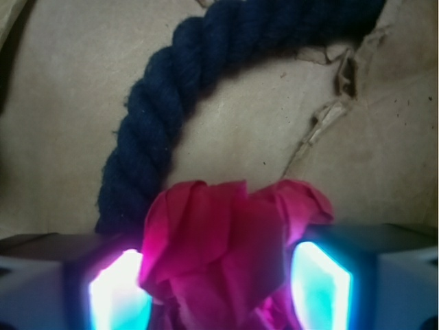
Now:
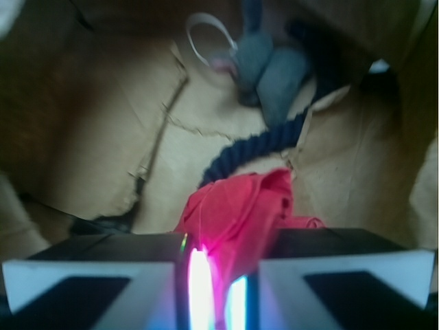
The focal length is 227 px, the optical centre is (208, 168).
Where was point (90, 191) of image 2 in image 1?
out of view
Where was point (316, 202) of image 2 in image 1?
[383, 167]
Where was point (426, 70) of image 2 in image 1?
out of view
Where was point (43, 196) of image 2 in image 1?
out of view
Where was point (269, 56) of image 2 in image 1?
out of view
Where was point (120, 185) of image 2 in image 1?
out of view
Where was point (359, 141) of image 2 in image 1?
out of view
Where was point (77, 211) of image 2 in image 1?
out of view
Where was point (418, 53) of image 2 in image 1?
out of view
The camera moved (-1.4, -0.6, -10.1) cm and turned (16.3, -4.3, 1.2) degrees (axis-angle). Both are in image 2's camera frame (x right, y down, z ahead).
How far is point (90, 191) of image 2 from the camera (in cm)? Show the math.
Same point in image 1: out of view, so can't triangulate
Estimated depth ≈ 17.3 cm
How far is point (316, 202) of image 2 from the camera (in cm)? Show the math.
Same point in image 1: (383, 167)
Lens distortion: too large to triangulate
Estimated depth ≈ 17.0 cm
